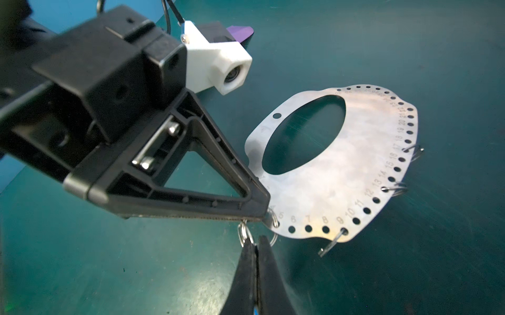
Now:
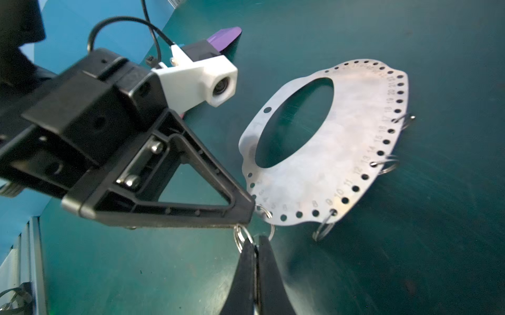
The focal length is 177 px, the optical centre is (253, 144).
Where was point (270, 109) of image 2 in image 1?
[280, 115]
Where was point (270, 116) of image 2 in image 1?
[279, 123]
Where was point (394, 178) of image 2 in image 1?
[400, 204]
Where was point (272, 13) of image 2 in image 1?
[287, 20]
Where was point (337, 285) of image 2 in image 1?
[338, 302]
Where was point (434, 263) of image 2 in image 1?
[433, 289]
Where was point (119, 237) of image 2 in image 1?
[100, 229]
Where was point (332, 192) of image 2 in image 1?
[343, 211]
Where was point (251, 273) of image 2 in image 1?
on the gripper
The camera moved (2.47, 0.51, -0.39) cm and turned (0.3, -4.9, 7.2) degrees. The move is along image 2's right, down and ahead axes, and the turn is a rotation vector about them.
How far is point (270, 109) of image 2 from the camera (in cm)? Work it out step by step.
Same point in image 1: (280, 115)
Lens distortion: small
Without the rotation = (280, 115) rotated by (-0.3, 4.9, -7.2) degrees = (292, 111)
Disparity in x = 292 - 270 = 22 px
Pixels from centre = 292 - 253 = 39 px
Depth = (focal length * move right - pixels from centre * move ahead) / disparity = (177 * 2.47 - 39 * (-0.39)) / 22 = (437.19 - (-15.21)) / 22 = 452.4 / 22 = 20.6 cm
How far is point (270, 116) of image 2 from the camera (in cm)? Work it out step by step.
Same point in image 1: (279, 123)
Lens distortion: small
Without the rotation = (279, 123) rotated by (-0.3, 4.9, -7.2) degrees = (292, 120)
Disparity in x = 292 - 270 = 22 px
Pixels from centre = 292 - 253 = 39 px
Depth = (focal length * move right - pixels from centre * move ahead) / disparity = (177 * 2.47 - 39 * (-0.39)) / 22 = (437.19 - (-15.21)) / 22 = 452.4 / 22 = 20.6 cm
